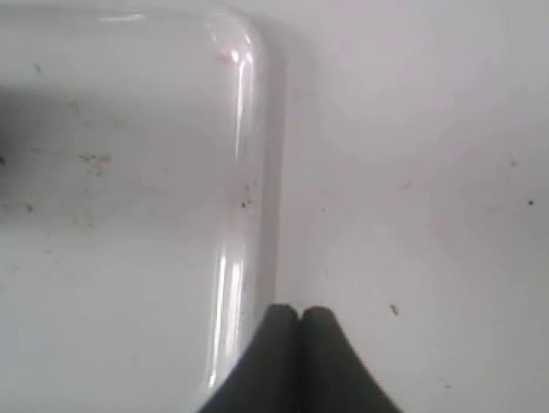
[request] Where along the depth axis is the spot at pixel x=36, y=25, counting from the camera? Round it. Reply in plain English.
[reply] The spot at pixel x=36, y=25 sits about 28 centimetres away.
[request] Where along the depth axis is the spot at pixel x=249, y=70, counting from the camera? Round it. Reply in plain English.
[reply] The spot at pixel x=249, y=70 sits about 27 centimetres away.
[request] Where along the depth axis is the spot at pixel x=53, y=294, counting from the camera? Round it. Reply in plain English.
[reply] The spot at pixel x=53, y=294 sits about 26 centimetres away.
